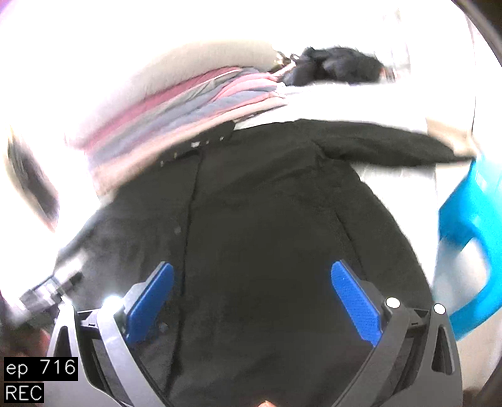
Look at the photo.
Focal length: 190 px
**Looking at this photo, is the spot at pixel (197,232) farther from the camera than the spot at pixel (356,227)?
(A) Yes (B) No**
A

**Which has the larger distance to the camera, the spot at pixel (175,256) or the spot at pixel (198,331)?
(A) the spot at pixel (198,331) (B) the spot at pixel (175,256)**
B

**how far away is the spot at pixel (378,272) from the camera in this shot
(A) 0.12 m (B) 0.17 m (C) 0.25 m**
B

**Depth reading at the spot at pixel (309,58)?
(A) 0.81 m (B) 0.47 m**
A

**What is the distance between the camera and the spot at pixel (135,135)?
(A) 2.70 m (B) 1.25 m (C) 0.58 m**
C

